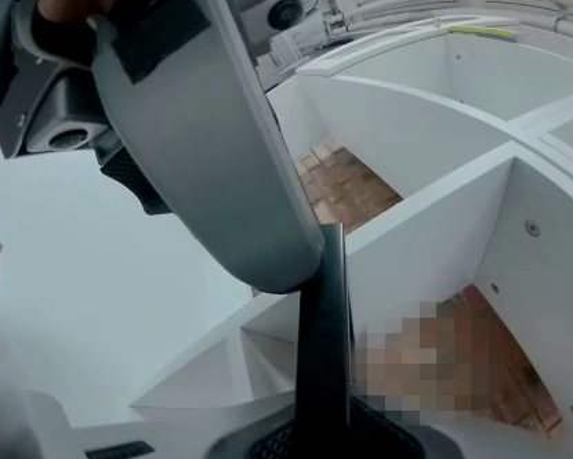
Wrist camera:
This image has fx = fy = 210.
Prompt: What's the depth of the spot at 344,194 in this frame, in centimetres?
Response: 60.6 centimetres, roughly.

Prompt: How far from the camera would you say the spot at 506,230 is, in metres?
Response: I'd say 0.120 metres.

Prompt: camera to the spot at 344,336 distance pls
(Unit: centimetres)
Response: Somewhere near 7.2 centimetres.

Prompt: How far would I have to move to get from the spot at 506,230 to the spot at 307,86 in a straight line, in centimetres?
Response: Straight line: 65.7 centimetres.

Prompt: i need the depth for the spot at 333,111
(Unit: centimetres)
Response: Roughly 53.9 centimetres from the viewpoint.

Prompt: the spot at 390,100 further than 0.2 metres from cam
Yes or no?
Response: Yes.

